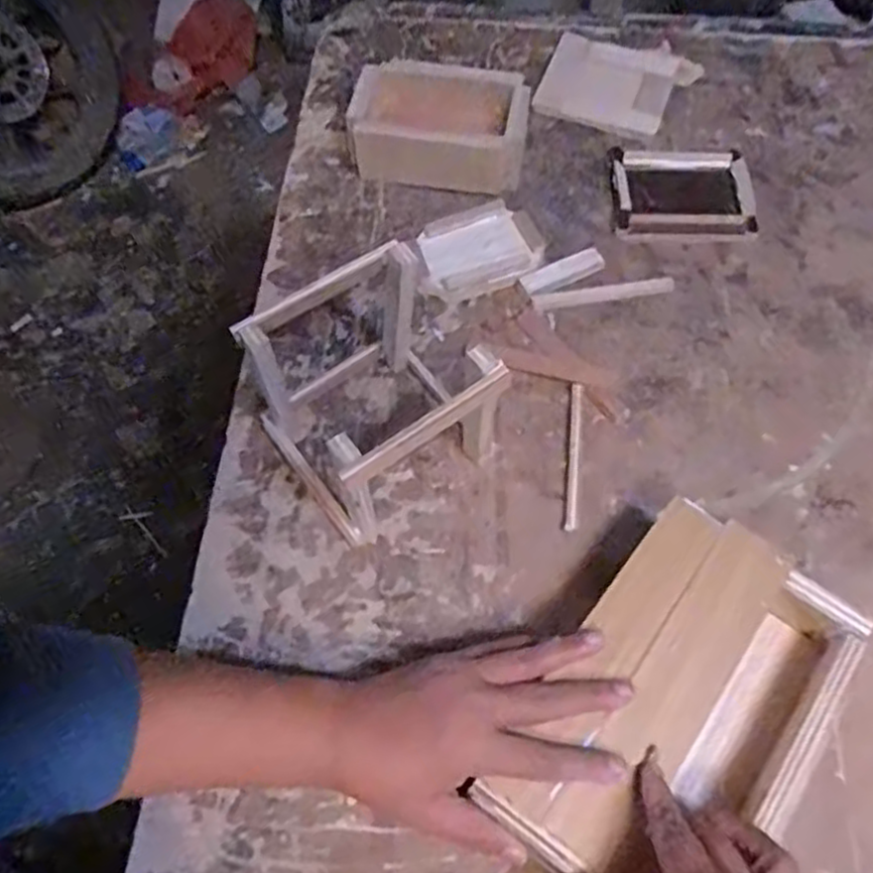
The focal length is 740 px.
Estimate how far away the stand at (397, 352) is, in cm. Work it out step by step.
Edges: (328, 274), (477, 460)
Actual span: about 15.9 cm
Span in the image = sqrt((477 - 328)^2 + (460 - 274)^2) = 238 px
Distance from the camera = focal length * actual span / span in the image = 740 * 15.9 / 238 = 49.4 cm
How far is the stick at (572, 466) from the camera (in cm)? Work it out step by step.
Edges: (577, 383), (569, 532)
Actual span: about 10.8 cm
Span in the image = sqrt((577 - 569)^2 + (532 - 383)^2) = 149 px
Distance from the camera = focal length * actual span / span in the image = 740 * 10.8 / 149 = 53.6 cm
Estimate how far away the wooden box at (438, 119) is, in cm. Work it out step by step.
Edges: (346, 124), (527, 124)
Actual span: about 15.9 cm
Span in the image = 527 - 346 = 181 px
Distance from the camera = focal length * actual span / span in the image = 740 * 15.9 / 181 = 65.0 cm
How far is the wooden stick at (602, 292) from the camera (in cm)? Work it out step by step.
Edges: (533, 304), (674, 284)
Actual span: about 11.6 cm
Span in the image = sqrt((674 - 533)^2 + (304 - 284)^2) = 142 px
Distance from the camera = focal length * actual span / span in the image = 740 * 11.6 / 142 = 60.5 cm
